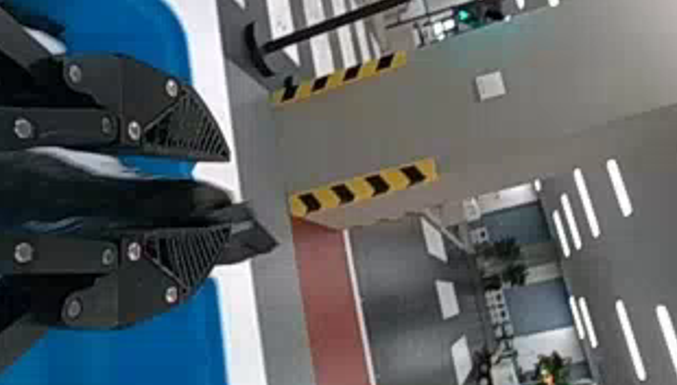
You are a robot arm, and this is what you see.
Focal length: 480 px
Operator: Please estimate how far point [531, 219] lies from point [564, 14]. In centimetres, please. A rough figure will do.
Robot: approximately 884cm
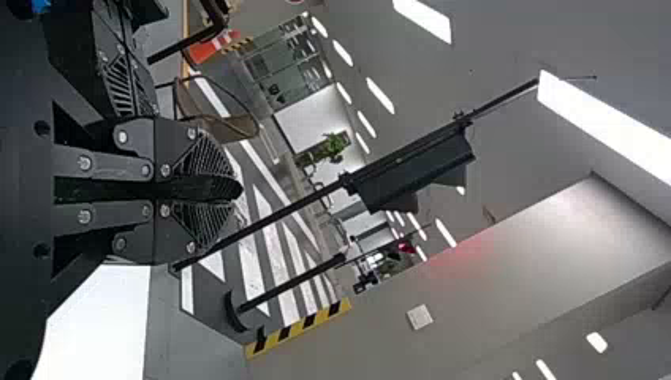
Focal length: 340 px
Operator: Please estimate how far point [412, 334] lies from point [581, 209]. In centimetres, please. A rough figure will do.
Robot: approximately 137cm
